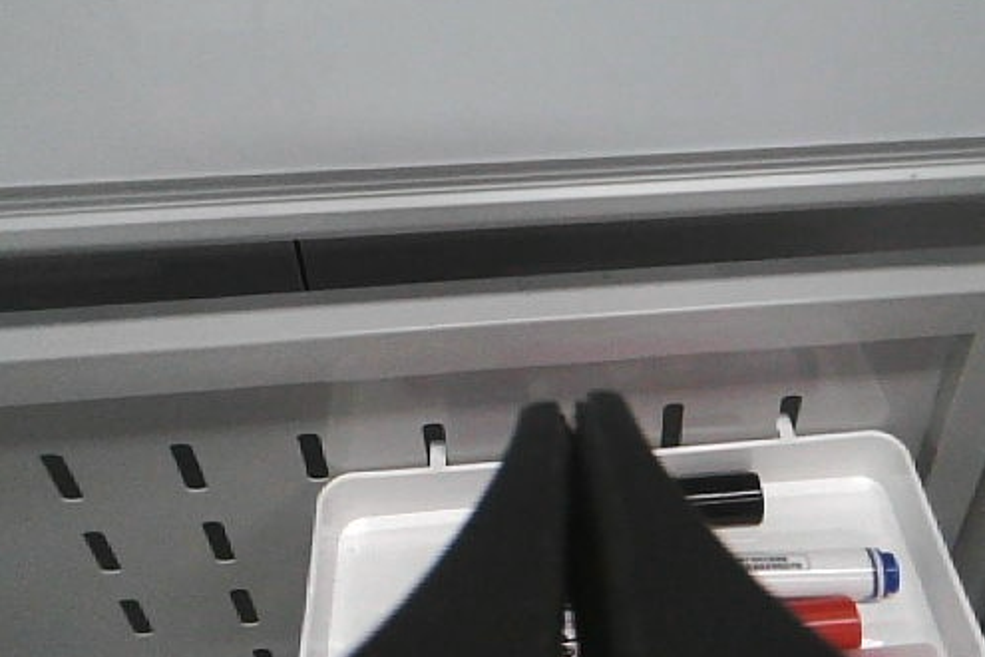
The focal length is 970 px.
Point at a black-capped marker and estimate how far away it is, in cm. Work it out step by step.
Location: (729, 498)
Edge pixels: (718, 475), (722, 526)
Span in the image = √((722 − 718)² + (526 − 475)²) = 51 px
Actual span ≈ 1.8 cm
Distance = focal length × actual span ÷ span in the image = 970 × 1.8 ÷ 51 = 34.2 cm
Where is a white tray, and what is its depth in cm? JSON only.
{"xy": [363, 514], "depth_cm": 35.8}
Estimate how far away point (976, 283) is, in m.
0.31
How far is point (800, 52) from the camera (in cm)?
27.3
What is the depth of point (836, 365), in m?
0.34
